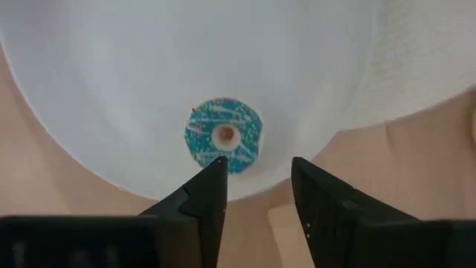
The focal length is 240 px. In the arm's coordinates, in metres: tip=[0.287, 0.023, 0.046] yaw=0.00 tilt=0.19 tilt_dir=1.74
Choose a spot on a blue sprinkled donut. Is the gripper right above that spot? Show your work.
Blue sprinkled donut: pixel (224, 127)
Where the gripper would land: (257, 155)
Error right in the picture ≈ -0.019 m
Error up in the picture ≈ 0.016 m
Picture right, in the arm's axes = (cos(yaw), sin(yaw)) = (cos(0.00), sin(0.00)) = (1.000, 0.000)
Picture up, in the arm's axes = (-sin(yaw), cos(yaw)) = (0.000, 1.000)
Move = error right × picture right + error up × picture up = -0.019 × (1.000, 0.000) + 0.016 × (0.000, 1.000) = (-0.019, 0.016) m
Goal = tip + move = (0.287, 0.023) + (-0.019, 0.016) = (0.268, 0.039) m
Length of the move = √((-0.019)² + 0.016²) = 0.025 m
Lined up (within 0.02 m)? 0.025 ≥ 0.02, so no
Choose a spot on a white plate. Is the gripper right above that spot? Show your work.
White plate: pixel (120, 62)
Where the gripper would land: (257, 155)
Error right in the picture ≈ -0.086 m
Error up in the picture ≈ 0.054 m
Picture right, in the arm's axes = (cos(yaw), sin(yaw)) = (cos(0.00), sin(0.00)) = (1.000, 0.000)
Picture up, in the arm's axes = (-sin(yaw), cos(yaw)) = (0.000, 1.000)
Move = error right × picture right + error up × picture up = -0.086 × (1.000, 0.000) + 0.054 × (0.000, 1.000) = (-0.086, 0.054) m
Goal = tip + move = (0.287, 0.023) + (-0.086, 0.054) = (0.201, 0.077) m
Length of the move = √((-0.086)² + 0.054²) = 0.102 m
Lined up (within 0.02 m)? 0.102 ≥ 0.02, so no
